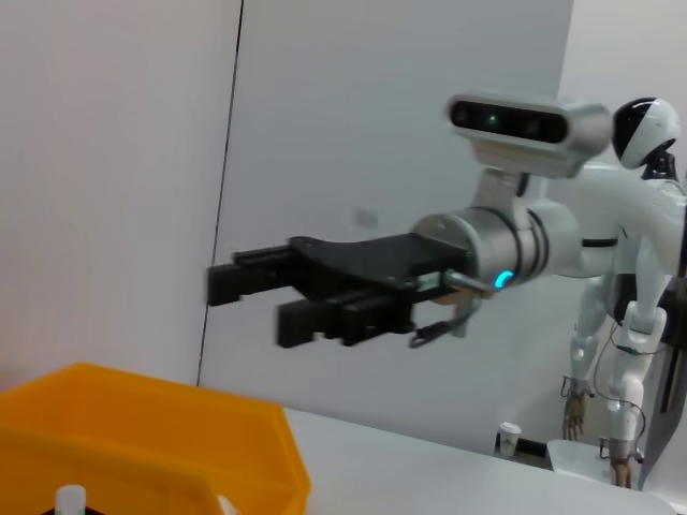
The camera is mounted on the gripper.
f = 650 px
Estimate, in the real 3D scene, the distance from the spot at (34, 207) to the spot at (601, 383). (in mm)
2274 millimetres.

How far does the spot at (364, 476) lie from the point of view of this shot in mm?
688 millimetres.

The spot at (58, 214): more than 250 millimetres from the lens or not?
Yes.

Based on this photo, what's the distance between the spot at (209, 229) and the spot at (651, 123) in mm?
1666 millimetres.

For this image, is the spot at (651, 123) less than 3000 millimetres away from the camera?
Yes.

How far back from the lens is the spot at (34, 207) in mm?
541 millimetres.

What's the camera's distance to the spot at (209, 229) in mm?
847 millimetres.

